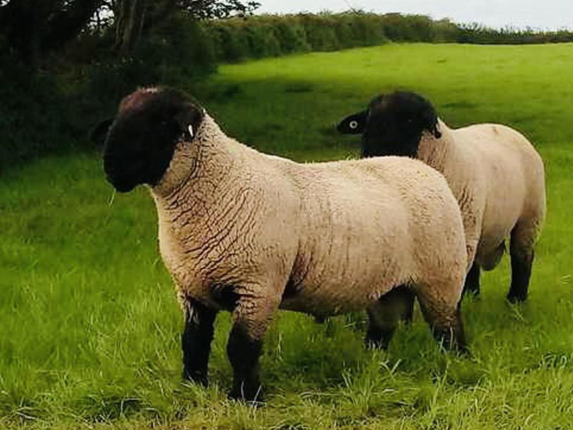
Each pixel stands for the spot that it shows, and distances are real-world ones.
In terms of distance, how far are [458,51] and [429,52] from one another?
1.15m

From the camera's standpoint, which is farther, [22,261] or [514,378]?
[22,261]

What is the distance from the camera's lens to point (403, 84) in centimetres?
2734

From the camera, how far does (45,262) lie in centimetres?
822

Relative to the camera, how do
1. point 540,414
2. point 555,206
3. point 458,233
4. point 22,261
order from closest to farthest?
1. point 540,414
2. point 458,233
3. point 22,261
4. point 555,206

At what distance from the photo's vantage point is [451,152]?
6644 millimetres

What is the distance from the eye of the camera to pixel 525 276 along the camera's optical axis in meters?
7.51

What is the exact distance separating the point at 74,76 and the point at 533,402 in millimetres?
15848

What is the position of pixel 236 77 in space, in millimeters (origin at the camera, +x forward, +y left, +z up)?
(29393, 1566, 4280)

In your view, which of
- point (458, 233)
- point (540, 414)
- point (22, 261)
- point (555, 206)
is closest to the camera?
point (540, 414)

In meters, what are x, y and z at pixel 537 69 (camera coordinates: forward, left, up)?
(30.65, -8.18, 4.72)

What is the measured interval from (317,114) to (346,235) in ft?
49.6

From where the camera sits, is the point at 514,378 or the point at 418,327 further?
the point at 418,327

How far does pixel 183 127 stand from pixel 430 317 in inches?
81.8

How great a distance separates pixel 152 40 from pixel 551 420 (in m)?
18.3

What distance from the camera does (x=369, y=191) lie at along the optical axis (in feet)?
18.0

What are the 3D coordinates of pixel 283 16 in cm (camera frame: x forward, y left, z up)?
(4140, 13, 869)

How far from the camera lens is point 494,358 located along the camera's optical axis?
5688 mm

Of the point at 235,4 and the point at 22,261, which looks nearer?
the point at 22,261

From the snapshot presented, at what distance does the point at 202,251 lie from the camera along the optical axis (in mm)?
4913

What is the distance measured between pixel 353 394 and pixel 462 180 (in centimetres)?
212

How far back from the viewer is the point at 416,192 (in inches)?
222

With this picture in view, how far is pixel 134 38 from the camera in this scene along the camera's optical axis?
67.1 ft
